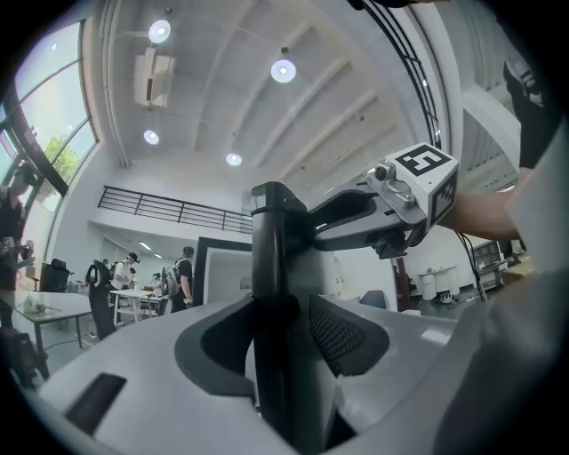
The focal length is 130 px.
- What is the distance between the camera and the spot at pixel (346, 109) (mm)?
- around 3610mm
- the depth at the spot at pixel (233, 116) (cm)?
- around 365.3cm
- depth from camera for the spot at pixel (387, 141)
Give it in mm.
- around 4365mm
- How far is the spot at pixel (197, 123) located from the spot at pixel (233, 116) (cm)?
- around 128.1cm
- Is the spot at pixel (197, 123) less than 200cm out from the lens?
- no
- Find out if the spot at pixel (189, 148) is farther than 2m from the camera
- yes
